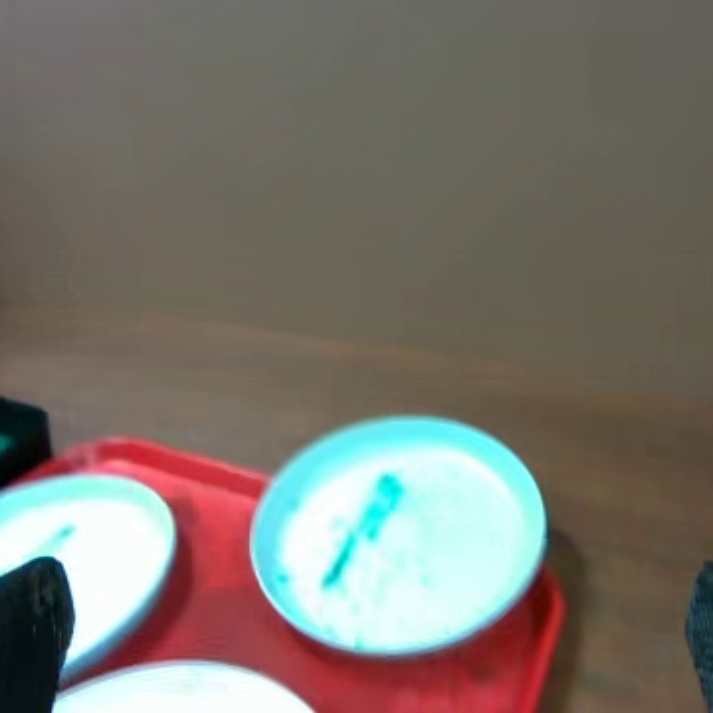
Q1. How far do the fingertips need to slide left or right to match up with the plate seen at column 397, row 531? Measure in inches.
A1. Right by 0.4 inches.

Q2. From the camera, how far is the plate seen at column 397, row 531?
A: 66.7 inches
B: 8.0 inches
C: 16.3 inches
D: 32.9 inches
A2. C

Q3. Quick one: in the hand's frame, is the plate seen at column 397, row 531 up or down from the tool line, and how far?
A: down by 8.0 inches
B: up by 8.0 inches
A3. A

